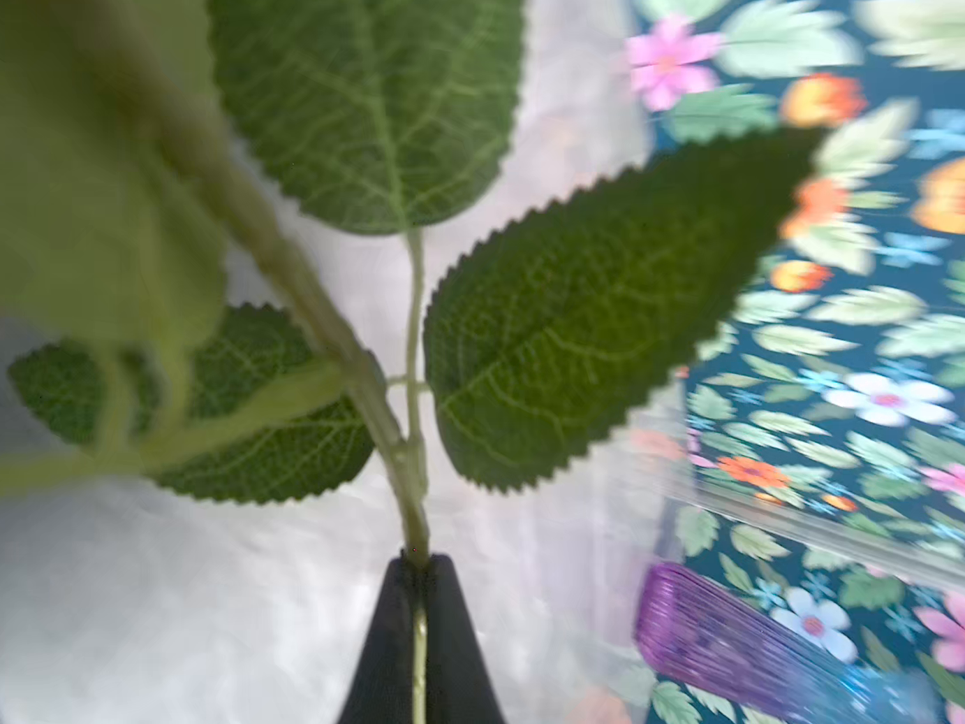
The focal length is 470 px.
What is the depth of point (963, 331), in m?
0.371
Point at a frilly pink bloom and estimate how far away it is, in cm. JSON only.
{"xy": [668, 54], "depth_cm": 31.0}
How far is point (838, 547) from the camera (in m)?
0.706
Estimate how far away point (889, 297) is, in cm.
37.7
